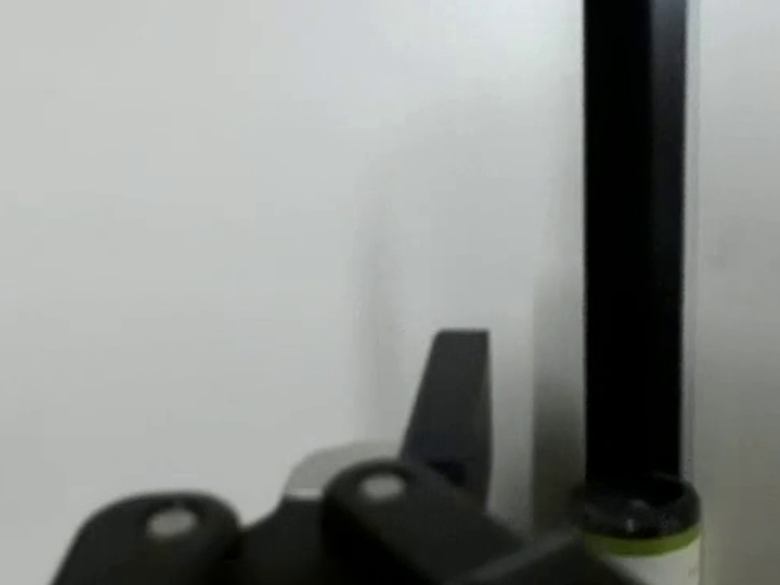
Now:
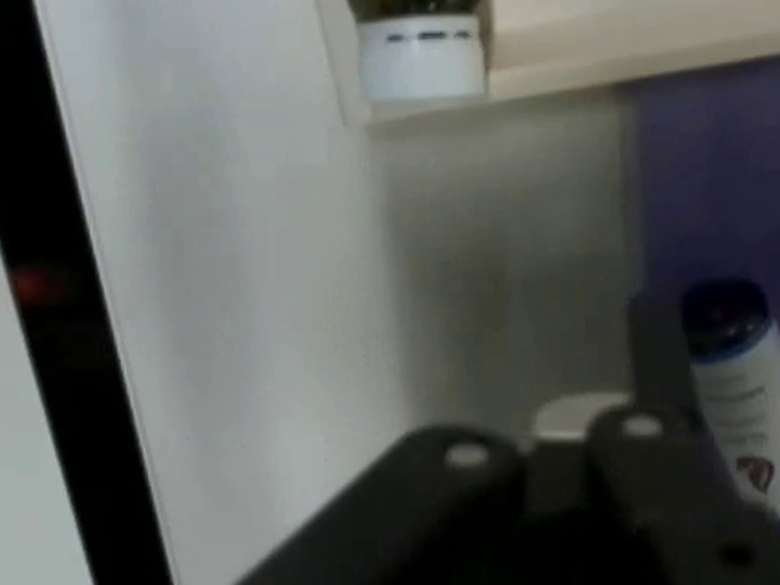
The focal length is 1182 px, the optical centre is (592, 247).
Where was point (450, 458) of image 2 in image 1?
on the gripper
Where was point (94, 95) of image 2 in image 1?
out of view
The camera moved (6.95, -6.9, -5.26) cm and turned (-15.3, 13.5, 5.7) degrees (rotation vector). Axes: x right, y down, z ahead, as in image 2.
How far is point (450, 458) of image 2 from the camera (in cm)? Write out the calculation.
Match in image 1: it moves with the camera, so can't triangulate
Depth: about 11.8 cm
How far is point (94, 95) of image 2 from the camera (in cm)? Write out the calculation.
Match in image 1: out of view, so can't triangulate
Depth: about 23.6 cm
